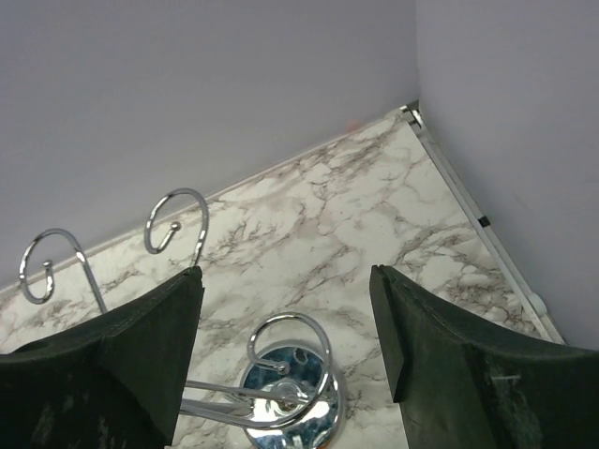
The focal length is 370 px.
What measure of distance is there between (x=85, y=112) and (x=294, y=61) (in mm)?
278

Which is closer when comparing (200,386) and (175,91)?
(175,91)

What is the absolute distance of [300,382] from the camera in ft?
1.536

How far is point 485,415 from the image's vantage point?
0.199ft

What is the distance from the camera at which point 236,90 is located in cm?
50.5

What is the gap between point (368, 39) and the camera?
49.8cm

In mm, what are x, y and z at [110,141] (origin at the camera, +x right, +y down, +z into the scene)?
(-265, -117, 513)

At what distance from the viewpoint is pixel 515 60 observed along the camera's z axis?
0.328 m

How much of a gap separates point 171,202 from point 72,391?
0.626 metres

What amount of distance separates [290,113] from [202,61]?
15.8cm

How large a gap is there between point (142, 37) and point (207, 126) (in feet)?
0.498

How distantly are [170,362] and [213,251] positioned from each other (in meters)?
0.510

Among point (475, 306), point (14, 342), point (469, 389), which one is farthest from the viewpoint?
point (14, 342)

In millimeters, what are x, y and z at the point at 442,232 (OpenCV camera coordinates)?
(202, 12, 513)

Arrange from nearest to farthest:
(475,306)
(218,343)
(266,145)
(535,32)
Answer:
(535,32), (475,306), (218,343), (266,145)

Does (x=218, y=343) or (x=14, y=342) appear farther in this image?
(x=14, y=342)

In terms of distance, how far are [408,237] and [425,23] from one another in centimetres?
28.5

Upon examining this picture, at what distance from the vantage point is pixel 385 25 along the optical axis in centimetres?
48.6

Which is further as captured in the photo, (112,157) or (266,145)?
(266,145)

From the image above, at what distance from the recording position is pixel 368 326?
492mm

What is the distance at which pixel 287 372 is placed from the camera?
1.571 feet

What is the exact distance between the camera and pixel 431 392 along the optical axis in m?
0.087

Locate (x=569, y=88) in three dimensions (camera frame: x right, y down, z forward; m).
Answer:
(0.209, -0.105, 0.279)
